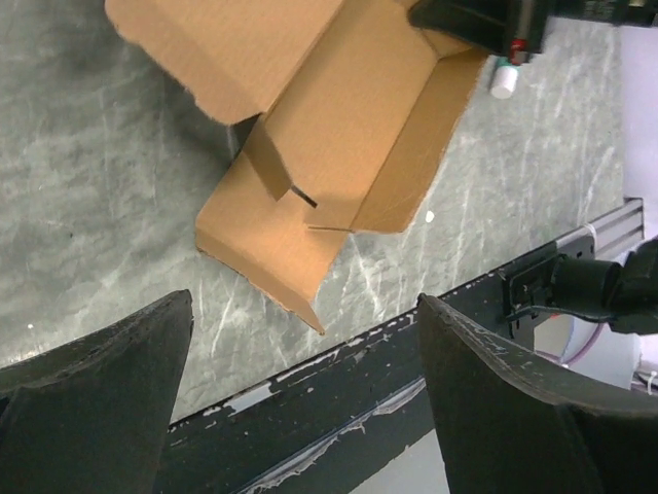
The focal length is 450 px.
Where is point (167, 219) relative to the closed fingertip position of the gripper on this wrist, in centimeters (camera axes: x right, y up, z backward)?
(-8.2, 3.4, -9.8)

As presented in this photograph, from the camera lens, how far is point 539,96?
0.481 meters

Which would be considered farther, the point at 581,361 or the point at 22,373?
the point at 581,361

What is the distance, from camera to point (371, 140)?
324 mm

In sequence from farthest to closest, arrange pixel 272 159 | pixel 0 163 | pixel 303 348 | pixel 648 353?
pixel 648 353, pixel 303 348, pixel 272 159, pixel 0 163

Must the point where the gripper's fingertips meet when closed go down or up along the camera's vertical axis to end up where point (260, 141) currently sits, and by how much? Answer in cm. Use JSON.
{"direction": "up", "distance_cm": 7.7}

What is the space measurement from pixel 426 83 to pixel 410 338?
208 millimetres

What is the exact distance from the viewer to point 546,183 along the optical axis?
0.503 metres

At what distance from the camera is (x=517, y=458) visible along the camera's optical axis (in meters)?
0.073

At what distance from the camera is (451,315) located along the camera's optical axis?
0.118 metres

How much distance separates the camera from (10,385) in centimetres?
7.2

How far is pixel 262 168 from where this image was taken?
0.865 feet

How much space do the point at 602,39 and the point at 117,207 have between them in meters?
0.619

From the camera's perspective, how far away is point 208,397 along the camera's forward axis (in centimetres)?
27.0

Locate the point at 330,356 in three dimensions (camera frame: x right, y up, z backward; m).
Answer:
(0.001, -0.081, -0.326)

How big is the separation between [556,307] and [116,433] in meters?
0.493

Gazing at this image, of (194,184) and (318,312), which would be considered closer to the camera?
(194,184)

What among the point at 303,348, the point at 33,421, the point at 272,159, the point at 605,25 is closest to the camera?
the point at 33,421

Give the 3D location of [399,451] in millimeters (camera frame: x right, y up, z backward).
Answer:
(60, -173, -374)

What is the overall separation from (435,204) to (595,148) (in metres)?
0.328

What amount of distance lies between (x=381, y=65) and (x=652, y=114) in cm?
53.5

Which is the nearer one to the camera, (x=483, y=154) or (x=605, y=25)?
(x=483, y=154)

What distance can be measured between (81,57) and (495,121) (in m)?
0.358

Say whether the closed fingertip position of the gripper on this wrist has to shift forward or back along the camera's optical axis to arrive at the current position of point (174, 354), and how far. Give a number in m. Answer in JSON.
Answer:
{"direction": "back", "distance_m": 0.019}

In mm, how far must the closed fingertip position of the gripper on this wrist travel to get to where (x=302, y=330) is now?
167

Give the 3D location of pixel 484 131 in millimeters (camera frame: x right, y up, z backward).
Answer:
(148, 110, -423)

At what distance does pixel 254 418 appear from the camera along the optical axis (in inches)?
11.43
